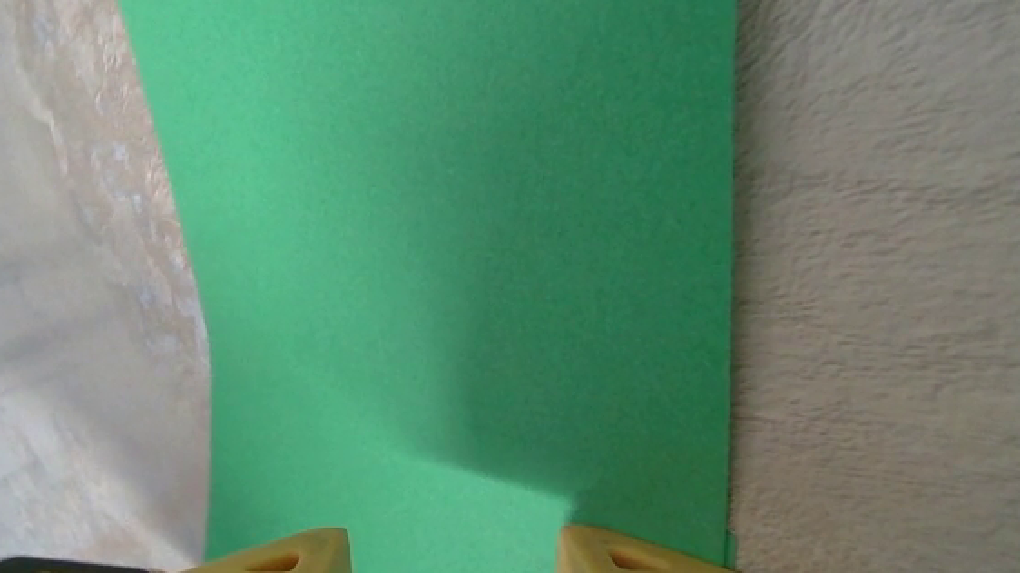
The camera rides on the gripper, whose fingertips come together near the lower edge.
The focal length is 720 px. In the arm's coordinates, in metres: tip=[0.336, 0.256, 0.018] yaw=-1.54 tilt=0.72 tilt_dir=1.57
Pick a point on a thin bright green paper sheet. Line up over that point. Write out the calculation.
Thin bright green paper sheet: pixel (441, 87)
Spot straight below the gripper: (497, 526)
Offset right in the image: about -0.008 m
Offset up in the image: about 0.058 m
Image right, in the arm's axes = (cos(yaw), sin(yaw)) = (cos(-1.54), sin(-1.54)) = (0.031, -1.000)
Image up, in the arm's axes = (-sin(yaw), cos(yaw)) = (1.000, 0.031)
Move = offset right * image right + offset up * image up = -0.008 * (0.031, -1.000) + 0.058 * (1.000, 0.031) = (0.058, 0.010) m
Target = tip + move = (0.336, 0.256) + (0.058, 0.010) = (0.394, 0.266) m
Distance to move = sqrt(0.058^2 + 0.010^2) = 0.059 m
Lined up before the move (within 0.02 m)? 0.059 >= 0.02, so no
